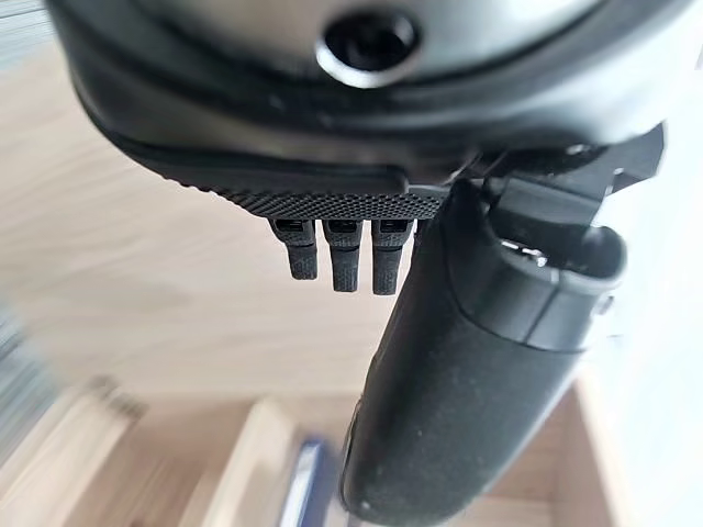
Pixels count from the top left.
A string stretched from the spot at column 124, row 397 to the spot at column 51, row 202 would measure 35.0 centimetres.
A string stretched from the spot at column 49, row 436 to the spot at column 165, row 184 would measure 47.5 centimetres.
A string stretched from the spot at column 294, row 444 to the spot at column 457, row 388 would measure 51.6 centimetres.
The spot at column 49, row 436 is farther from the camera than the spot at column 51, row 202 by 9.9 centimetres.
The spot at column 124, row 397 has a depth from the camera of 58.6 centimetres.
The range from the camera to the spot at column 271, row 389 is 46.5 centimetres.
